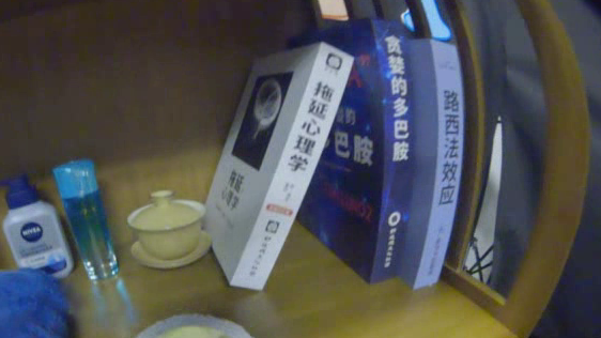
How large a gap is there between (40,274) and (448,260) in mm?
372

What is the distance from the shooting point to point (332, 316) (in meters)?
0.259

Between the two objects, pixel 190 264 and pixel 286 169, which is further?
pixel 190 264

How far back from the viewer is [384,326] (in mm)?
247

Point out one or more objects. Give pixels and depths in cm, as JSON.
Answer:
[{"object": "wooden countertop", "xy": [373, 335], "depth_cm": 23.7}]

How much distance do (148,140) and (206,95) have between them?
0.310 feet

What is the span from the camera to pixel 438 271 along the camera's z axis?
0.310 metres

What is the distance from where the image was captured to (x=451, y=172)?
283 millimetres

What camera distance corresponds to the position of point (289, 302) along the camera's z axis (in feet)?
0.905

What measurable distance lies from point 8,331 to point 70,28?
36.9 centimetres

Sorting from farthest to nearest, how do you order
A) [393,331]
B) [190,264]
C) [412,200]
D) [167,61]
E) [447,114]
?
[167,61] → [190,264] → [412,200] → [447,114] → [393,331]

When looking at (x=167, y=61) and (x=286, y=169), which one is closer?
(x=286, y=169)

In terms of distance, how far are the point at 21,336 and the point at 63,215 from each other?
0.729 feet

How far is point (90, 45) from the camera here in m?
0.333

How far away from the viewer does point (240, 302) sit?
0.897 ft

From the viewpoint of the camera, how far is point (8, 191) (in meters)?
0.260

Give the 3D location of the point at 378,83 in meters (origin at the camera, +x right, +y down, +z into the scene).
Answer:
(0.066, -0.081, 0.274)

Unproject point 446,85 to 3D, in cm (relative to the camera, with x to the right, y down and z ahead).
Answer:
(12.3, -8.6, 26.3)
